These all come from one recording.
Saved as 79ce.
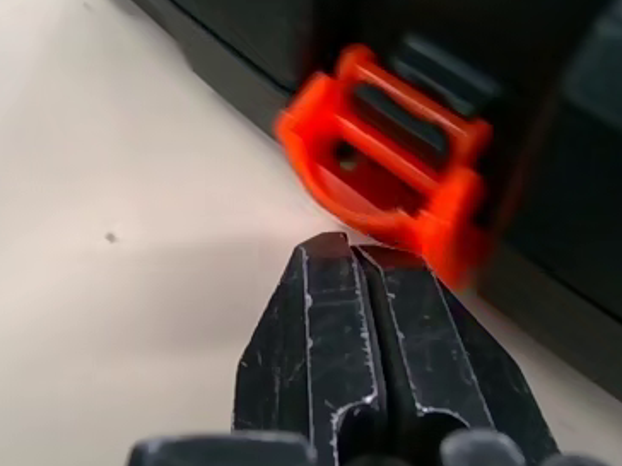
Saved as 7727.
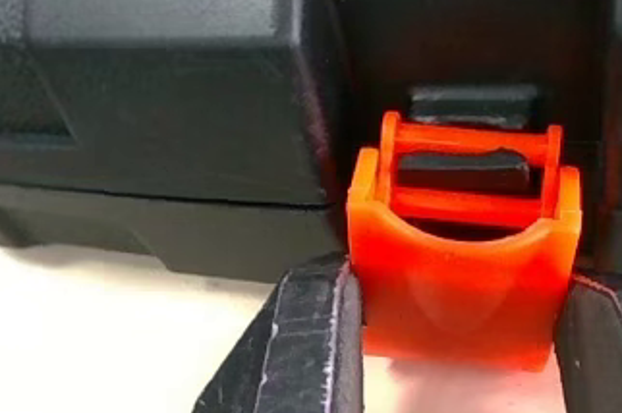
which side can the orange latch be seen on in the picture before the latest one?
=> right
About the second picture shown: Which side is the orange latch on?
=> right
